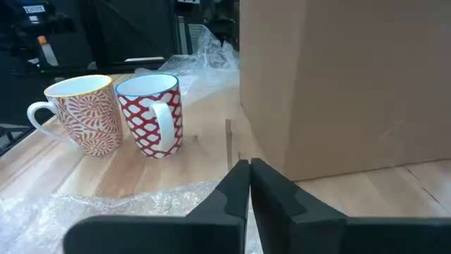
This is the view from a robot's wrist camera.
In the plane perpendicular to the gripper's axis, the tool must move to align with the bubble wrap sheet @ column 36, row 219 by 0.225 metres to the left and 0.131 metres down.
With respect to the fingers, the box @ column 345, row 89 is located on the right.
With respect to the gripper tips, the lateral displacement of the mug @ column 80, row 96 is 0.200 metres to the left.
